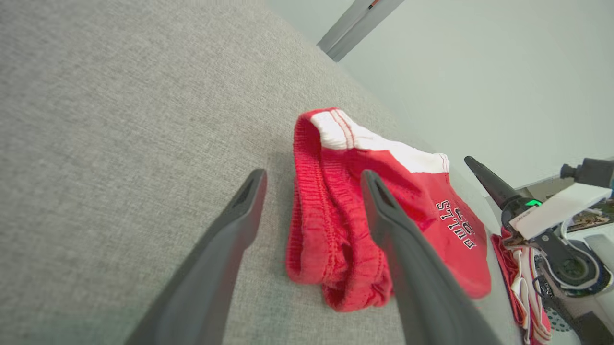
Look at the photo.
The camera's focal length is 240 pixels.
Estimate depth: the spot at pixel [525, 293]. No need to be exact. Tell me briefly.
That's 0.36 m.
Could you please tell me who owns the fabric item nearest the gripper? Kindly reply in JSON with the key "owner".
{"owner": "can't tell from the photo"}
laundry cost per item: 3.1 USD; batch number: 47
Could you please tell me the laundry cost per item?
The laundry cost per item is 3.1 USD.
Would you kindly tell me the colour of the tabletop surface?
Grey
I'm wondering how far the spot at pixel [453, 107] is from the spot at pixel [405, 230]. No need to be exact. Tell me briefly.
Somewhere around 0.78 m.
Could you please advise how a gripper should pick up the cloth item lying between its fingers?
Pinch a raised fold gently
The spot at pixel [525, 293] and the spot at pixel [54, 57]: distance? No need to be exact. Tell me briefly.
About 0.60 m, straight-line.
Let me know the depth of the spot at pixel [70, 226]. No need to be exact. Tell me briefly.
0.09 m from the camera.
